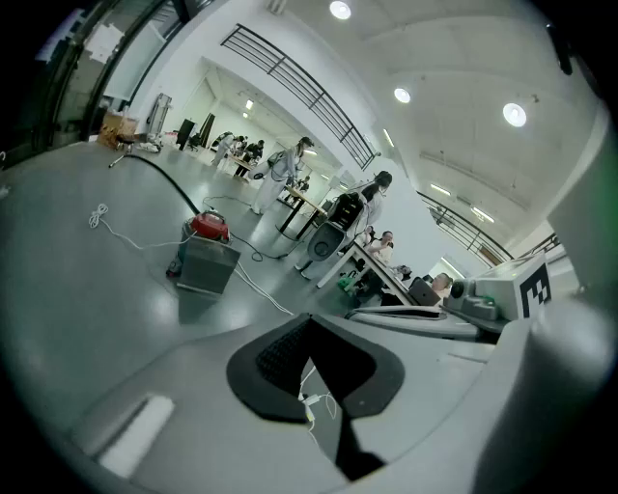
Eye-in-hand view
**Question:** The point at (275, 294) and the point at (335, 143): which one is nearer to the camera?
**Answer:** point at (275, 294)

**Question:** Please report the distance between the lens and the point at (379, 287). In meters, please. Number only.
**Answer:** 2.07

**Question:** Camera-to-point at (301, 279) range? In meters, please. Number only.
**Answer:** 1.80

